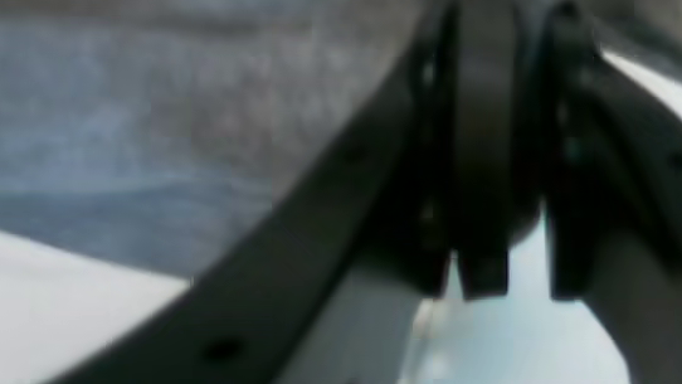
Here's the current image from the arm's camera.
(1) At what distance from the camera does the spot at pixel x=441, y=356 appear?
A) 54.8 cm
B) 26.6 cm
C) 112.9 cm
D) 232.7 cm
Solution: B)
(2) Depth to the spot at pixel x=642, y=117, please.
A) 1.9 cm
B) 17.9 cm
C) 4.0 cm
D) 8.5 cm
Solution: D)
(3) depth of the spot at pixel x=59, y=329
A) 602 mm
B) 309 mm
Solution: B)
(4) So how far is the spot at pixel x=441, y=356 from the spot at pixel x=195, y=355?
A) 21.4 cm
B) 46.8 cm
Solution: A)
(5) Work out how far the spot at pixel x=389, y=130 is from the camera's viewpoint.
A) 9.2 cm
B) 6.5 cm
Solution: A)
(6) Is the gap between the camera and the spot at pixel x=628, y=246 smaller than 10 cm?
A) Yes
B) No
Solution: A)
